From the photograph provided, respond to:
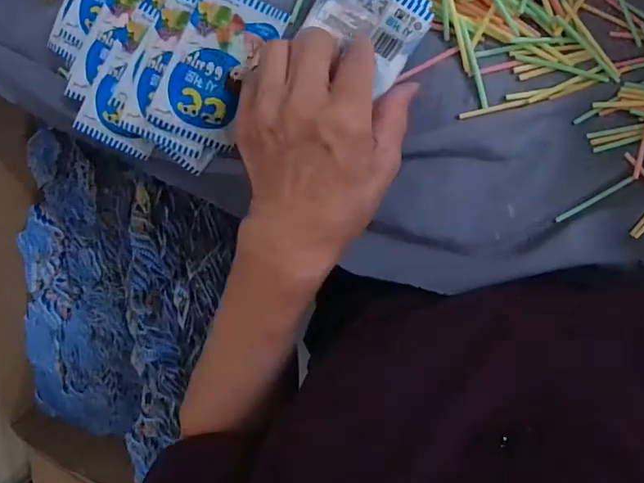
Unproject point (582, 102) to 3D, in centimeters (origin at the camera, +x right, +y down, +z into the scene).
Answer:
(17.2, -9.2, 29.4)

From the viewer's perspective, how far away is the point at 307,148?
255 millimetres

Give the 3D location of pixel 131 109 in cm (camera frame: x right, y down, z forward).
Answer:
(-14.0, -8.9, 33.5)

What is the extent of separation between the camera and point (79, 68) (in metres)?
0.328

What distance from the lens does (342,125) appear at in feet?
0.802

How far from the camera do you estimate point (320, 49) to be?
27.0 centimetres

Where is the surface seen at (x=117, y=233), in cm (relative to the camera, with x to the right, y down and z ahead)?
(-30.4, -0.4, 70.3)

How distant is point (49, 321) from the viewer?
0.734 metres

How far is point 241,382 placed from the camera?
31.0cm

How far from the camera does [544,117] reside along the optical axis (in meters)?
0.304

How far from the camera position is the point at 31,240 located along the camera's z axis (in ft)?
2.324

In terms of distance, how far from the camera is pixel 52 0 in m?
0.367
